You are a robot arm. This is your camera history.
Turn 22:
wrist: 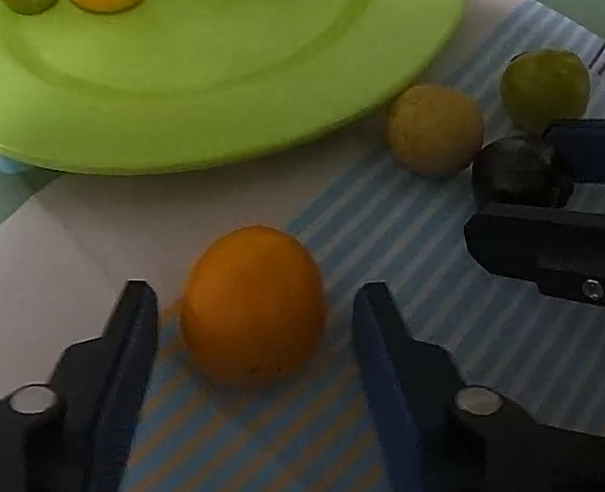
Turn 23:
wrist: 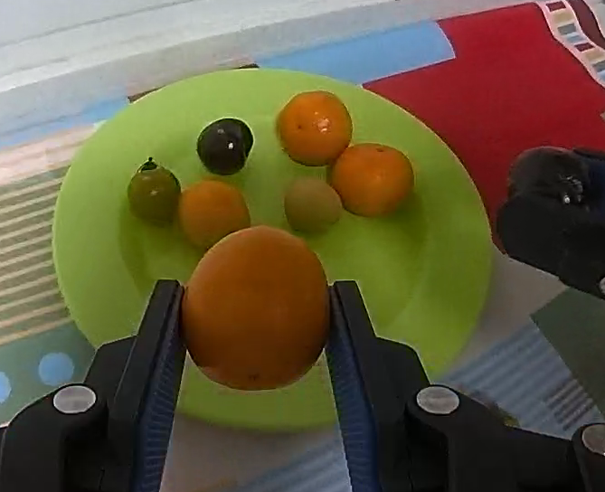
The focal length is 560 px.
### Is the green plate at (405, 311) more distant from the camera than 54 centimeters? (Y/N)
N.

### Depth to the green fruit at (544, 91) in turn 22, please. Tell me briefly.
Looks like 14.6 centimeters.

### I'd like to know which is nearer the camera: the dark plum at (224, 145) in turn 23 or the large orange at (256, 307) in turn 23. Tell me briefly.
The large orange, I think.

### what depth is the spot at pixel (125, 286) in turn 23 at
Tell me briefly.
I'd say 24.1 centimeters.

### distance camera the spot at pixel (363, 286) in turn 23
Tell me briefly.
26.8 centimeters.

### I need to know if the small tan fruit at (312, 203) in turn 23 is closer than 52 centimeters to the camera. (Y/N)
Y.

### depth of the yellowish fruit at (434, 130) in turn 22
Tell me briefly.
About 13.8 centimeters from the camera.

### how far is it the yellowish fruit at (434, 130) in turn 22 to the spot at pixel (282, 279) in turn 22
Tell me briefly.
They're about 5.9 centimeters apart.

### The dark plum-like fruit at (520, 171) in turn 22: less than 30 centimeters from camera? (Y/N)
Y.

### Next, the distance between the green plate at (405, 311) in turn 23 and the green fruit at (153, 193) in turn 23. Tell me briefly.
Best guess: 13.1 centimeters.

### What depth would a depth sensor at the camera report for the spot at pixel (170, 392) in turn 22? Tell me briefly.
Maybe 12.4 centimeters.

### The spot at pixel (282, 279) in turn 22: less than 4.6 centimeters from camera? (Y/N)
N.

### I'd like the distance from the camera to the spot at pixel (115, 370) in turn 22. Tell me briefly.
Estimated at 8.7 centimeters.

